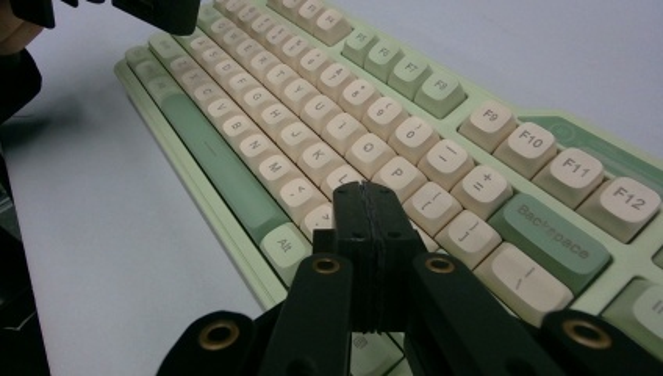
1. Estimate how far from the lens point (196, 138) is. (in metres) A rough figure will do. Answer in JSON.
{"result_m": 0.18}
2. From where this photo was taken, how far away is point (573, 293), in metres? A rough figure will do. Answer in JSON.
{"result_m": 0.11}
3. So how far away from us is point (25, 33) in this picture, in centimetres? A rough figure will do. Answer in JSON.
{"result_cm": 20}
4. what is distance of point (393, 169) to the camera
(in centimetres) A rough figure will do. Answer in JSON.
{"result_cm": 15}
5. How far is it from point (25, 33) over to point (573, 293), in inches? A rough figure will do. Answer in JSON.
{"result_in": 12}
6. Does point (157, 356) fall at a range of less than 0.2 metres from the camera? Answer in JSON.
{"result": true}
